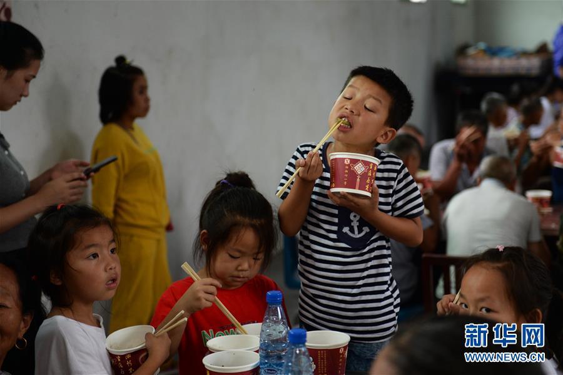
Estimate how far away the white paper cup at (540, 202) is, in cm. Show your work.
Endpoints: (525, 195), (552, 195)
Real span ~ 16.0 cm
Span in pixels = 552 - 525 = 27 px
Focal length ~ 640 px
Distance = focal length * real span / span in pixels = 640 * 16.0 / 27 = 379.3 cm
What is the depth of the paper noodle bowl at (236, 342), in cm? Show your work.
Endpoints: (206, 343), (259, 342)
Real span ~ 13.2 cm
Span in pixels = sqrt((259 - 206)**2 + (343 - 342)**2) = 53 px
Distance = focal length * real span / span in pixels = 640 * 13.2 / 53 = 159.4 cm
